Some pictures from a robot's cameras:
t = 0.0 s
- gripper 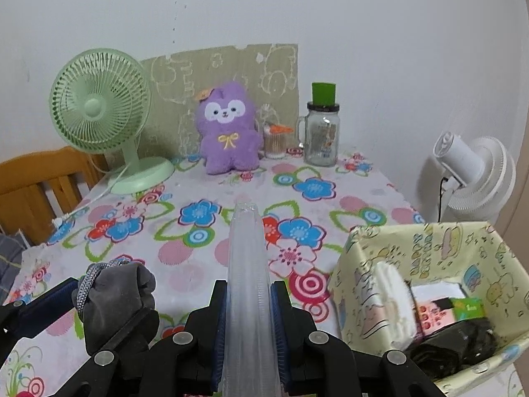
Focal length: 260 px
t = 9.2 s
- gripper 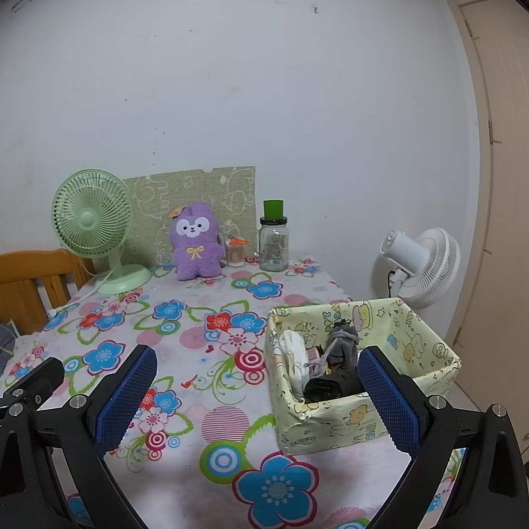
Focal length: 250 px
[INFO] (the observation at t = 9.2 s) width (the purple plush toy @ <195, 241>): 5 inches
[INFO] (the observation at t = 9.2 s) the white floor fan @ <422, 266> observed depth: 27 inches
